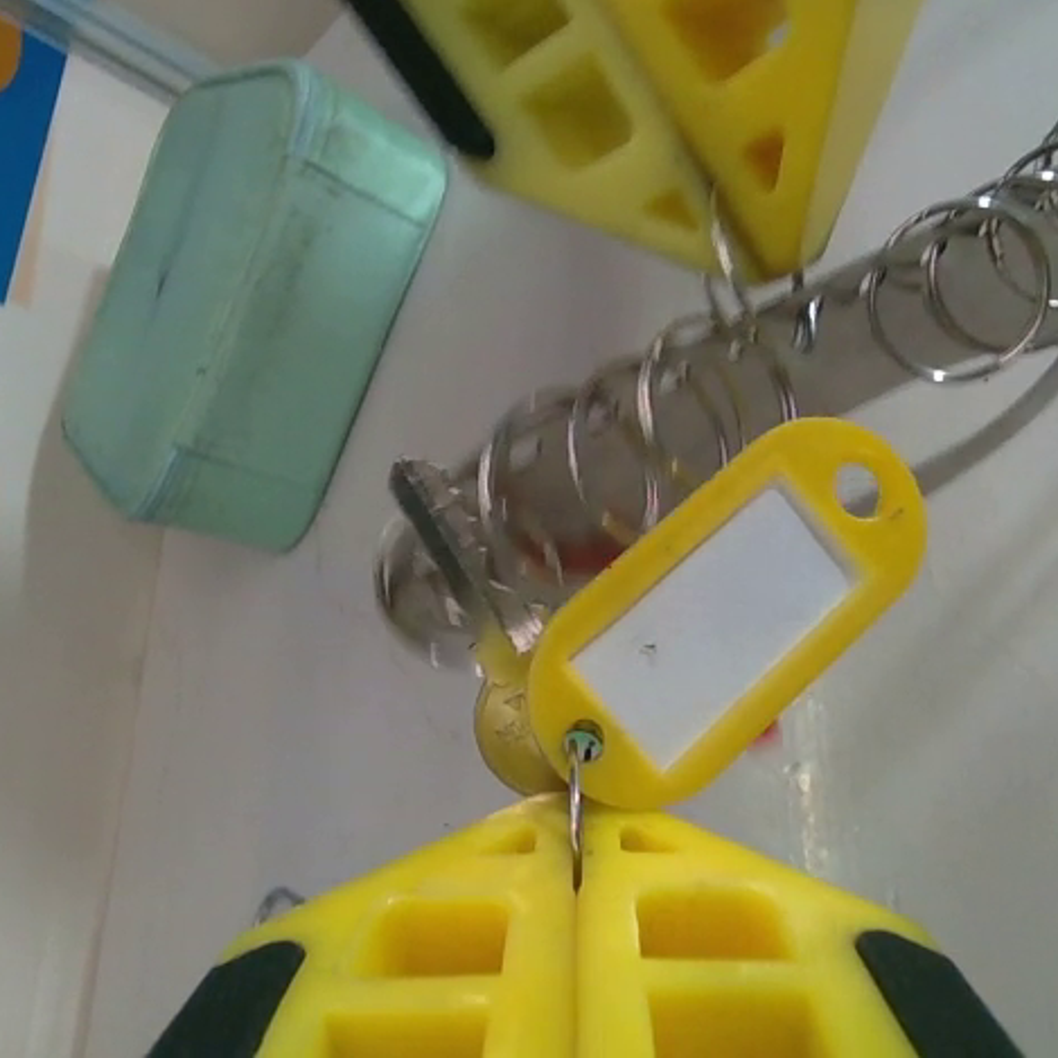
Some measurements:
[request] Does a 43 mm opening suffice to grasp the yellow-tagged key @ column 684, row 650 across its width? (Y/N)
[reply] Y
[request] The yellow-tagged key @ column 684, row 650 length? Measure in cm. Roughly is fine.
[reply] It measures roughly 5 cm.
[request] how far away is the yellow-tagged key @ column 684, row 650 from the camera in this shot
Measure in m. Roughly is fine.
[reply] Estimated at 0.09 m.
